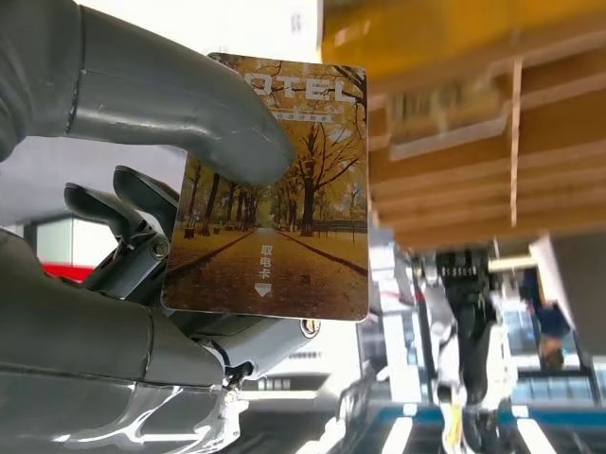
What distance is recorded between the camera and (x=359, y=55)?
25.7 cm

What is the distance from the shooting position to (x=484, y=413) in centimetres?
206.4

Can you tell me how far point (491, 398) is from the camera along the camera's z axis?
194.6 cm

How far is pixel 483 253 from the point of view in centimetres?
218.4
